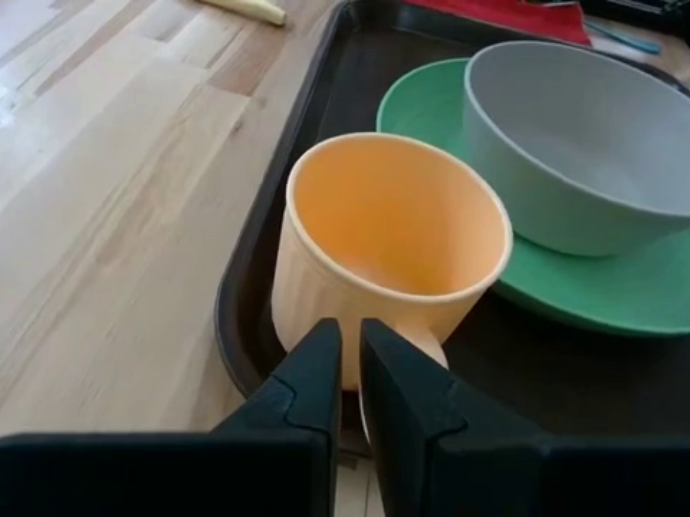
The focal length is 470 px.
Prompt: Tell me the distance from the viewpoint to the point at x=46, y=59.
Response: 341 millimetres or so.

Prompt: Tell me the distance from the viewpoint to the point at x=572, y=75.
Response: 345 millimetres or so.

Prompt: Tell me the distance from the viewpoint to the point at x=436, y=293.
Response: 221 millimetres or so.

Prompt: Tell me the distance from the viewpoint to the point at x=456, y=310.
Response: 158 millimetres or so.

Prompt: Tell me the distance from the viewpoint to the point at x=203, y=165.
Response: 300 millimetres or so.

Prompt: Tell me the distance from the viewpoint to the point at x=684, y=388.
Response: 263 millimetres or so.

